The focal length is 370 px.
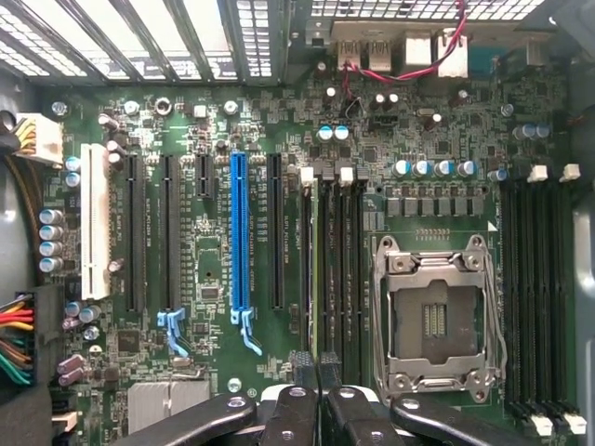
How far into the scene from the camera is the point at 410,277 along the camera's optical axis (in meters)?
0.214

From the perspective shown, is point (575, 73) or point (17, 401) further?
point (575, 73)

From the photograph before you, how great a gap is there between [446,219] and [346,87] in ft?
0.329

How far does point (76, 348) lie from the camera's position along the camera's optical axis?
211 millimetres

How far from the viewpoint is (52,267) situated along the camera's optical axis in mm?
203

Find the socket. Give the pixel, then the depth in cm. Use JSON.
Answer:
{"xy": [436, 317], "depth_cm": 22.0}

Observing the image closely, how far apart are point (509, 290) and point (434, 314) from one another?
0.048 meters

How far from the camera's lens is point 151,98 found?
8.53 inches

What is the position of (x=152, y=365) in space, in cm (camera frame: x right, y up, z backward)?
(-8.5, -8.1, -21.4)

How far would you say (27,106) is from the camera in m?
0.208

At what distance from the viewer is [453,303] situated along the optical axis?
22.0cm

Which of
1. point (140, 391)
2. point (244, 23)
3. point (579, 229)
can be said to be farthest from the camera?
point (579, 229)

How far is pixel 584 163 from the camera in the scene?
219 mm

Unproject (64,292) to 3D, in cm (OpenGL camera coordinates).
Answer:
(-13.4, -3.7, -20.9)

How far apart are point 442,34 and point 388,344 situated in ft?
0.580

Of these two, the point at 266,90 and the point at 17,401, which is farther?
the point at 266,90

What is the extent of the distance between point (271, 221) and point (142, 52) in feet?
0.362

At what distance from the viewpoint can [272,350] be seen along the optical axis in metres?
0.217
